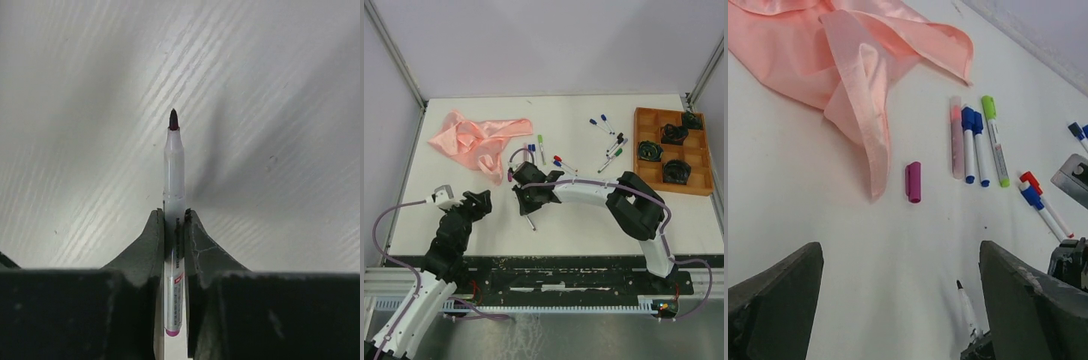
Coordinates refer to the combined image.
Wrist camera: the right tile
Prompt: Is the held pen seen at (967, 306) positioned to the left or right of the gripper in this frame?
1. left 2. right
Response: 2.

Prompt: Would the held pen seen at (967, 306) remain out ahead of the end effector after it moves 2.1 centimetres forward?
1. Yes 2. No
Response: 1.

